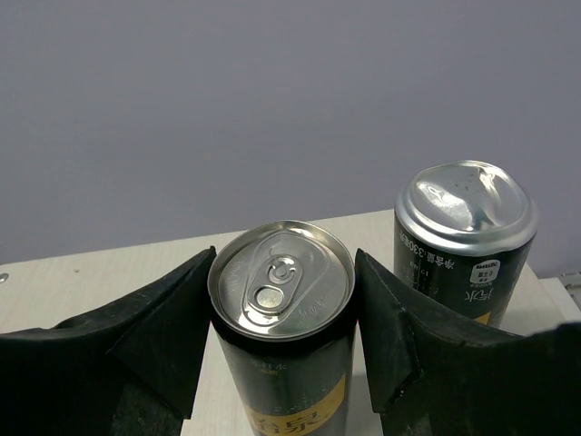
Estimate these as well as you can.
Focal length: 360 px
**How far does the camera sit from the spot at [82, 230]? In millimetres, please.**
The depth of the spot at [82, 230] is 556 mm.

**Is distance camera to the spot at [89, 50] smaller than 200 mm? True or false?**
false

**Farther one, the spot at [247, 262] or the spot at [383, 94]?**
Out of the spot at [247, 262] and the spot at [383, 94], the one further from the camera is the spot at [383, 94].

